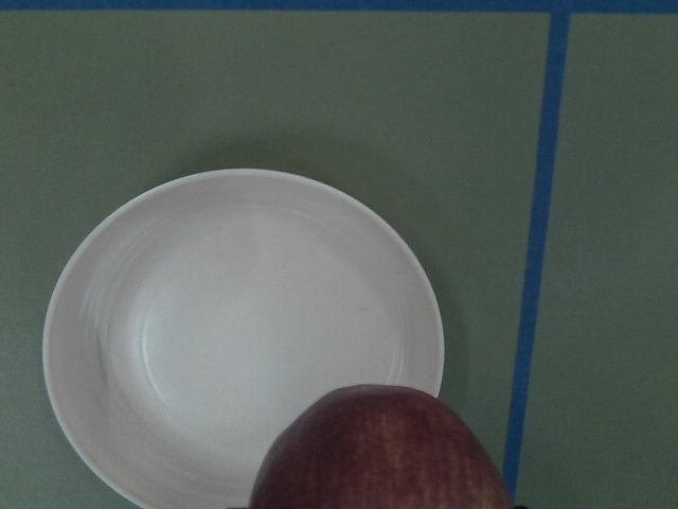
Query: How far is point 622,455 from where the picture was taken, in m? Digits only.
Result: 0.319
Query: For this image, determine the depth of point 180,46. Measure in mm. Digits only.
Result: 245
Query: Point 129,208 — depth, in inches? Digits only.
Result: 9.3
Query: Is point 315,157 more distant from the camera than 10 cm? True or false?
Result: true
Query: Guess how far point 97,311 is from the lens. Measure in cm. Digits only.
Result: 26.4
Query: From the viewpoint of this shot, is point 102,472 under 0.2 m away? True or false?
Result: false
